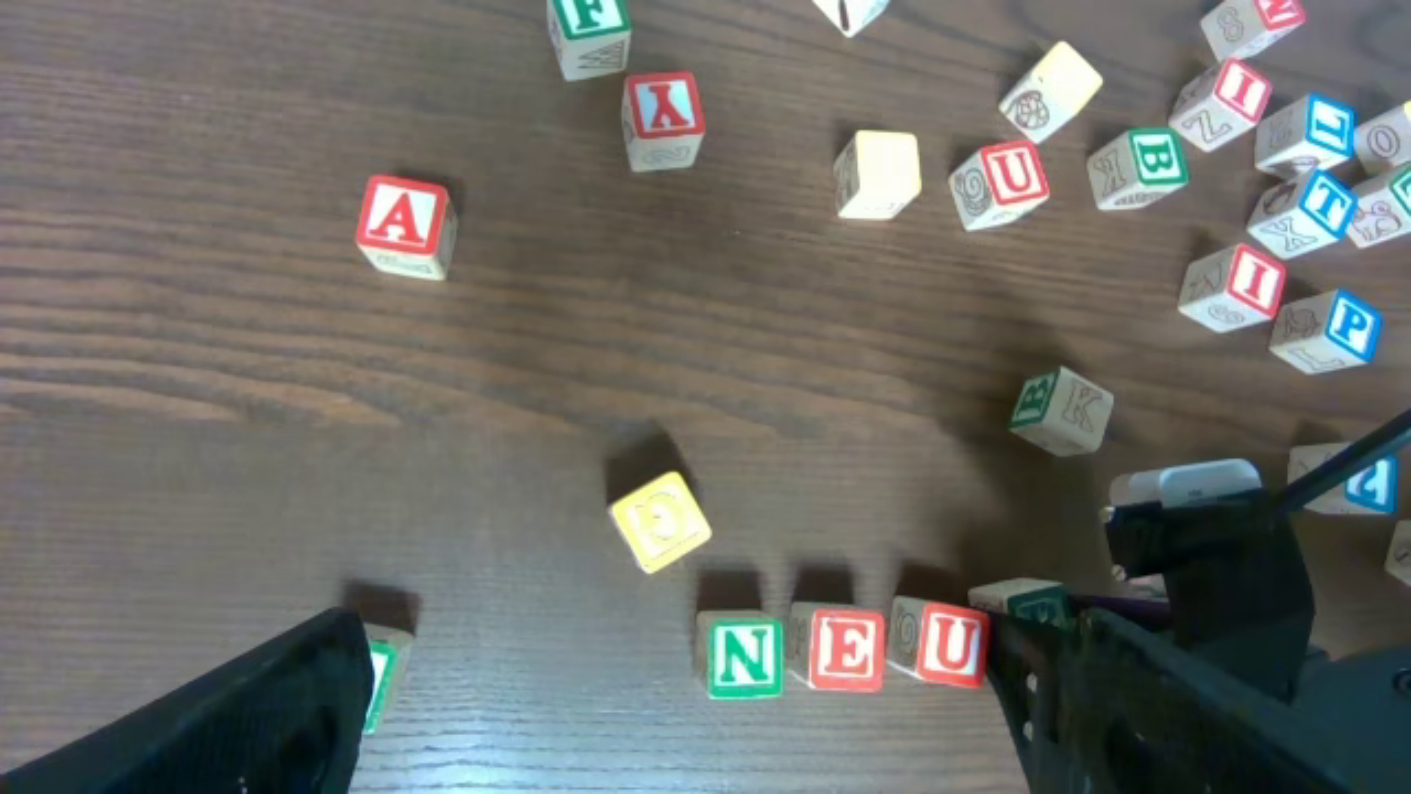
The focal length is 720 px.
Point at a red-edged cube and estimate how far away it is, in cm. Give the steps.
Pixel: (834, 658)
Endpoints: (836, 605), (836, 689)
Size in the image = 689 - 605 = 84 px
Real size: about 3.2 cm
Distance from the camera = focal length * real size / size in the image = 720 * 3.2 / 84 = 27.4 cm
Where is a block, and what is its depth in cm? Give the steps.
Pixel: (658, 517)
Endpoints: (641, 487), (681, 556)
Size in the image = sqrt((681 - 641)^2 + (556 - 487)^2) = 80 px
Real size: about 3.1 cm
Distance from the camera = focal length * real size / size in the image = 720 * 3.1 / 80 = 27.9 cm
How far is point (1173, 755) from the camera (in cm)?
6.9
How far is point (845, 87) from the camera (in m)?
0.360
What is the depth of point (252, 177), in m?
0.298
